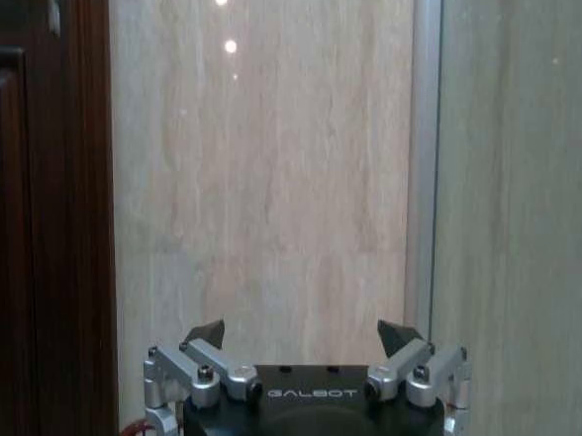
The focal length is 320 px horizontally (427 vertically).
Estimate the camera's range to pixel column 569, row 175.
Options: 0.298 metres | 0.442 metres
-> 0.298 metres
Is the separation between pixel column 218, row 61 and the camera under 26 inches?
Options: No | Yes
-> Yes
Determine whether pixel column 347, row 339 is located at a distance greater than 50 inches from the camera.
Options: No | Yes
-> No
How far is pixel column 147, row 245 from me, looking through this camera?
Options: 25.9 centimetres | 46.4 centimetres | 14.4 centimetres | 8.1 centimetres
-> 46.4 centimetres
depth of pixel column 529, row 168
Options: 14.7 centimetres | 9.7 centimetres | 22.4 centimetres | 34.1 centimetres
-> 34.1 centimetres
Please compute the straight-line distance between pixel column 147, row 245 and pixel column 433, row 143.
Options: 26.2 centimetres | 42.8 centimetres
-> 42.8 centimetres
